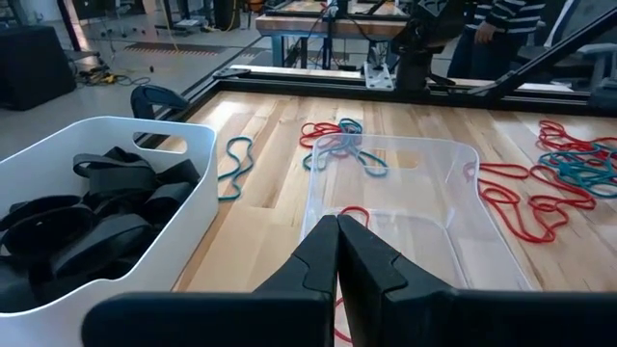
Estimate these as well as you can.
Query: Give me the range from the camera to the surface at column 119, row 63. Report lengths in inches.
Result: approx. 139.9 in
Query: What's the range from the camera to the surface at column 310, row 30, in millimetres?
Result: approx. 1461 mm
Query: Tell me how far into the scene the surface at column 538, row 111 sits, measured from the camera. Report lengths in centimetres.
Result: approx. 54.6 cm
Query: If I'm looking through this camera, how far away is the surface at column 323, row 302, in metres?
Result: approx. 0.035 m
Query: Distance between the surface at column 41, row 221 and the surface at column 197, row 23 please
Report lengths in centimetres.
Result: approx. 546.5 cm
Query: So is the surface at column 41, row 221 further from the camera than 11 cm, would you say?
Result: yep
